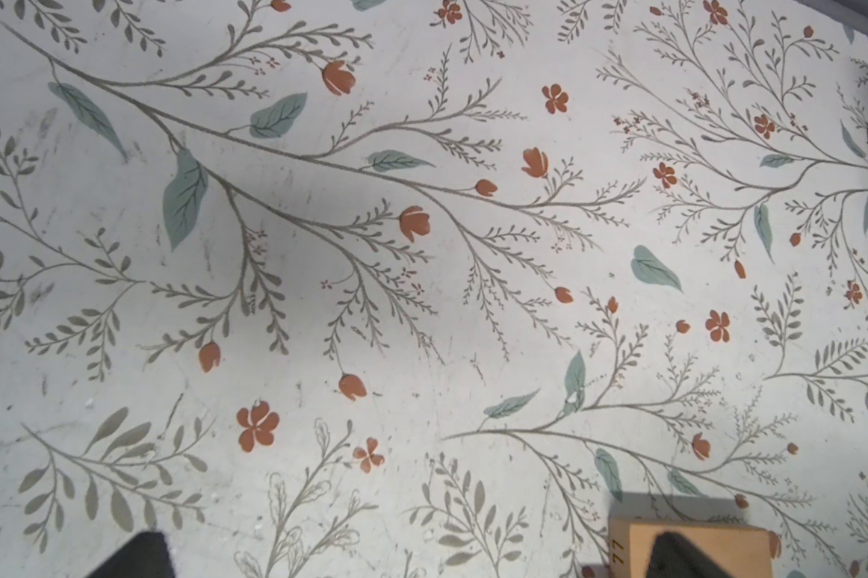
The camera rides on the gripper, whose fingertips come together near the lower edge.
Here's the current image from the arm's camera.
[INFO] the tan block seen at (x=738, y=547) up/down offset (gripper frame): down by 11 cm
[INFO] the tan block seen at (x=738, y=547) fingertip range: 20 cm
